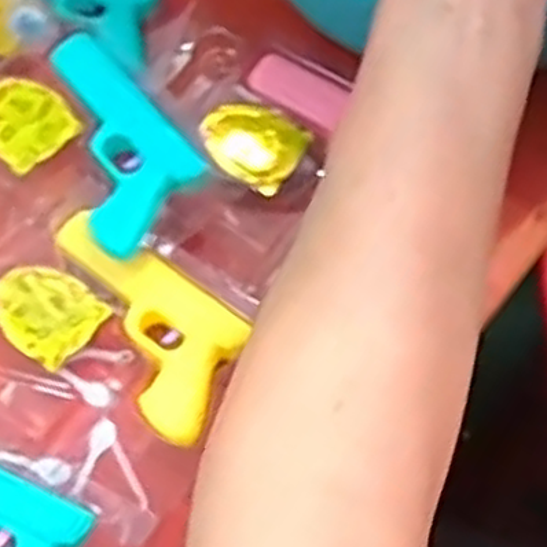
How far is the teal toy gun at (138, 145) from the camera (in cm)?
43.9
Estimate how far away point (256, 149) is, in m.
0.442
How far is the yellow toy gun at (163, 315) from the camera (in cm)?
41.1
